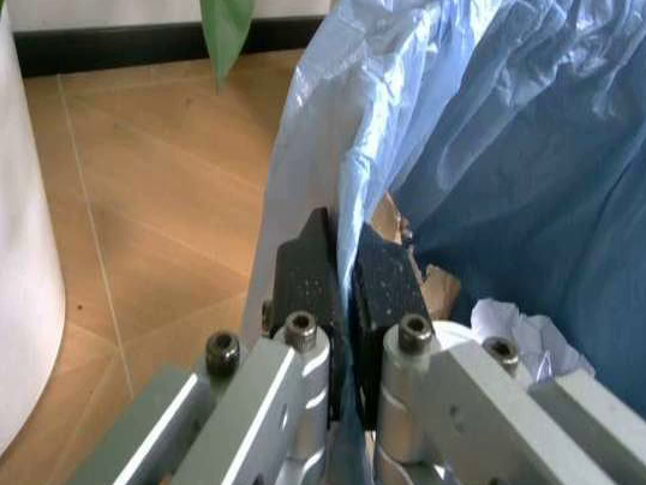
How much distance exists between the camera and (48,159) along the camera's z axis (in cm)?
53.4

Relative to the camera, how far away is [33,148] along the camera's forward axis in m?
0.342

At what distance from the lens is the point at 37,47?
60.6cm

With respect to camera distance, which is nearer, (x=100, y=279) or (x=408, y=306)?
(x=408, y=306)

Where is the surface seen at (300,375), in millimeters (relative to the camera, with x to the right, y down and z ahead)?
(-5, 21, 83)

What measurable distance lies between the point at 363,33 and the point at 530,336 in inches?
7.59

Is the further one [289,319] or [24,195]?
[24,195]

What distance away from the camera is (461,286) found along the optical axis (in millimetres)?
272

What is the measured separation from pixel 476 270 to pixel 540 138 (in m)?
0.082

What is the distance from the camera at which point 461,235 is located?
0.254 m

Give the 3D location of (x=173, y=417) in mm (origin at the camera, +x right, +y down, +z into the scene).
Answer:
(-29, 25, 74)

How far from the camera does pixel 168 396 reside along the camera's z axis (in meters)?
0.076

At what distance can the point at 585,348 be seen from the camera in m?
0.236

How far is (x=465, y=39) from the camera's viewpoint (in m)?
0.133

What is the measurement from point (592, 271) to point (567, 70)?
0.305 feet

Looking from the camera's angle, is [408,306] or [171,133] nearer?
[408,306]

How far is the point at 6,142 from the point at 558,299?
398 millimetres

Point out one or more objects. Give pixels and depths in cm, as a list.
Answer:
- crinkly light blue bag (498, 123): 19.6 cm
